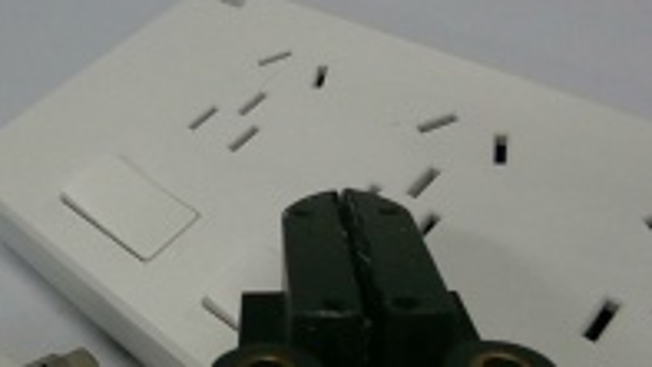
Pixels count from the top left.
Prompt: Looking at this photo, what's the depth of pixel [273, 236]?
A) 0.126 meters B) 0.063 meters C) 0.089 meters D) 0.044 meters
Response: A) 0.126 meters

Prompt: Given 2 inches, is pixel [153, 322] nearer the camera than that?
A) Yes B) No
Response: B) No

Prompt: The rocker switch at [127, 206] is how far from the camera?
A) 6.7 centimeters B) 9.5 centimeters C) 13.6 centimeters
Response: C) 13.6 centimeters

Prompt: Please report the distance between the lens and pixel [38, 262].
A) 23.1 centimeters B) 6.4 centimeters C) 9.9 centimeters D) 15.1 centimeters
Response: D) 15.1 centimeters

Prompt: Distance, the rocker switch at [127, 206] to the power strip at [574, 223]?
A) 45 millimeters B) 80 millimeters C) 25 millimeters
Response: B) 80 millimeters

